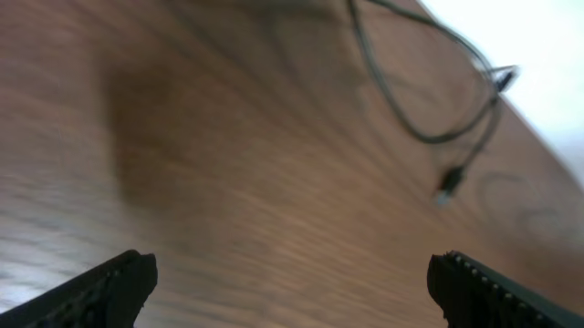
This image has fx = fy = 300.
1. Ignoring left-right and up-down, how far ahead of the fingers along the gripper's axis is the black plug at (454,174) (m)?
roughly 0.193m
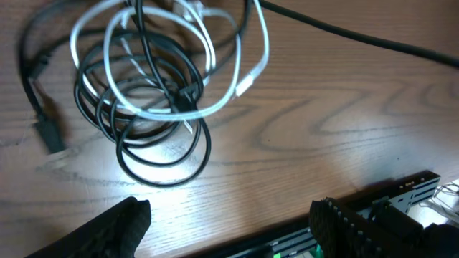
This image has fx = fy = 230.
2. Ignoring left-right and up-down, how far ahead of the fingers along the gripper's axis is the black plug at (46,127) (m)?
roughly 0.106m
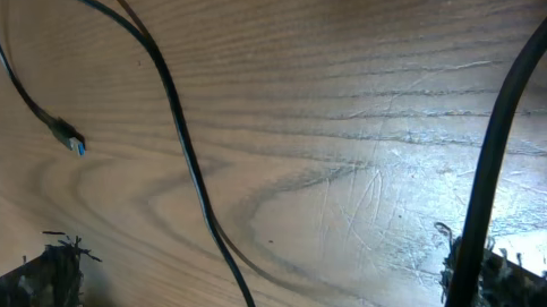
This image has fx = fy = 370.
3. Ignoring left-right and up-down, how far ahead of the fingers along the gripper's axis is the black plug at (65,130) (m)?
roughly 0.220m
